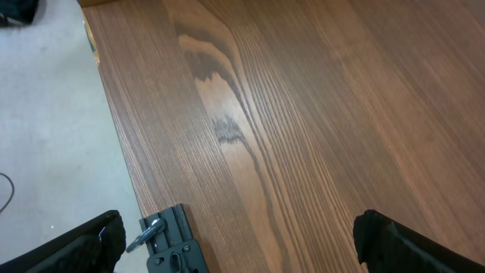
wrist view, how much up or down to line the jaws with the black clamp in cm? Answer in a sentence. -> I'd say 20.6 cm down.
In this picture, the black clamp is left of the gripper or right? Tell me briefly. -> Left.
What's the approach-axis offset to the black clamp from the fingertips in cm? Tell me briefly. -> 16.4 cm more.
